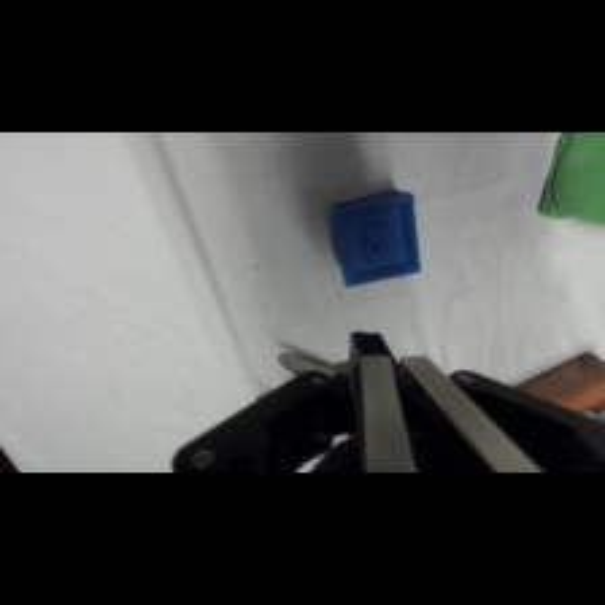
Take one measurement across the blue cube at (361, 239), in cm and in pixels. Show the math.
Actual size ~ 5.8 cm
Endpoints: (332, 246), (414, 229)
Apparent size = sqrt((414 - 332)**2 + (246 - 229)**2) = 84 px
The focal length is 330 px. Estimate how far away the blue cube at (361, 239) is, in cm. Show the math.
Depth = focal length * actual size / apparent size = 330 * 5.8 / 84 = 22.8 cm
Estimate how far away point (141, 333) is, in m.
0.315
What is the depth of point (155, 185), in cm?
26.8
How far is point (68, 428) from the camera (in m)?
0.357
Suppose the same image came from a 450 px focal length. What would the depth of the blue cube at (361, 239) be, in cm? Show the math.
Depth = focal length * actual size / apparent size = 450 * 5.8 / 84 = 31.1 cm
